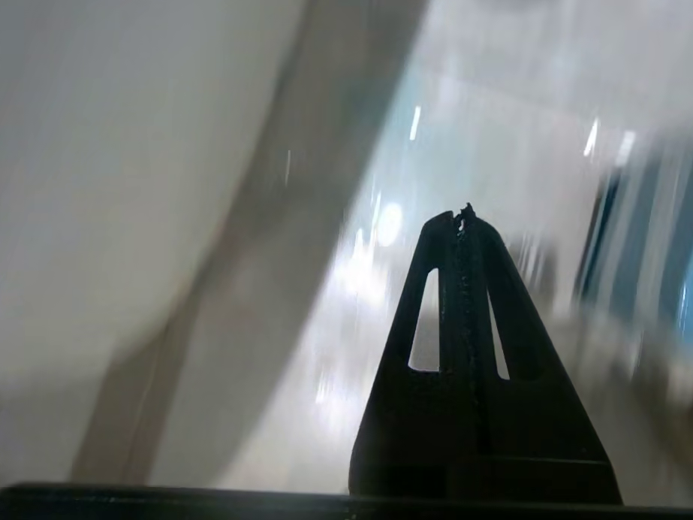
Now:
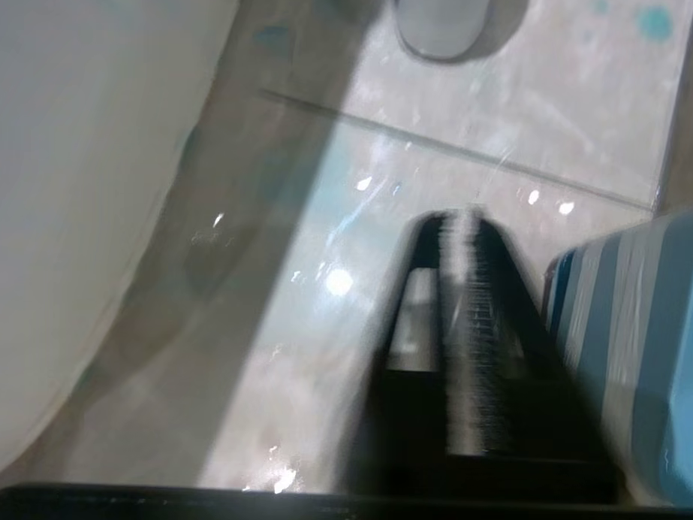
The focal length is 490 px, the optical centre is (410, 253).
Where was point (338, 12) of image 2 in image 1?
out of view
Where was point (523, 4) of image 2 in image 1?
out of view
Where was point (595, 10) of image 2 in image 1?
out of view
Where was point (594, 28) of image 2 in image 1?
out of view
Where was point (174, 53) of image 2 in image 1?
out of view
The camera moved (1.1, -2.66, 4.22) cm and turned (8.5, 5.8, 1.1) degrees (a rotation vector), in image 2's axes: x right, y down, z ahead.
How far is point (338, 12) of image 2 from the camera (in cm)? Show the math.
Match in image 1: out of view, so can't triangulate
Depth ≈ 32.6 cm
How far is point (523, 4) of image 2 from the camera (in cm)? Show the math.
Match in image 1: out of view, so can't triangulate
Depth ≈ 33.7 cm
